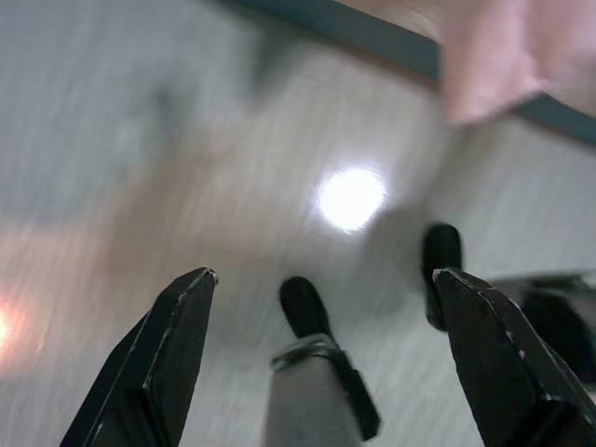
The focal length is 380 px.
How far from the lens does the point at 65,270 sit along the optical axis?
0.636 meters

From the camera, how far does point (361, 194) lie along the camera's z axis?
636 millimetres

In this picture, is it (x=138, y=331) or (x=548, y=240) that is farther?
(x=548, y=240)

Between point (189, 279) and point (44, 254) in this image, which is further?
point (44, 254)

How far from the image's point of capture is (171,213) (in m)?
0.628

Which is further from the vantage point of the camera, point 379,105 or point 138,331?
point 379,105

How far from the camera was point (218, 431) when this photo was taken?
0.654 m

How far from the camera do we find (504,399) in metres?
0.077

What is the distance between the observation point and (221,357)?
0.650 meters

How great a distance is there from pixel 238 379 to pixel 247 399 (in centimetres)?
3.9

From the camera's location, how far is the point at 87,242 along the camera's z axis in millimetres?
633

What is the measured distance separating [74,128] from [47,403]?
47.2cm

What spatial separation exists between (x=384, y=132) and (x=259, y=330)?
0.393 metres

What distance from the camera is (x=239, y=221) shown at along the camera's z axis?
634 millimetres

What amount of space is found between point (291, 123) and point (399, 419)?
548mm

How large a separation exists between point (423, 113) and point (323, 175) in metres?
0.193

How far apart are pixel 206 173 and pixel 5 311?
0.415 m

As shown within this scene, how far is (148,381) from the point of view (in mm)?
67

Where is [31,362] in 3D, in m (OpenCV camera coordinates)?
(-0.464, 0.241, 0.648)

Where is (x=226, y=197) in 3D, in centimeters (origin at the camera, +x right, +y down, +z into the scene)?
(-12.4, -4.1, 63.1)

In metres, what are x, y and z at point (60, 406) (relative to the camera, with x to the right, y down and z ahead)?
(-0.412, 0.315, 0.646)
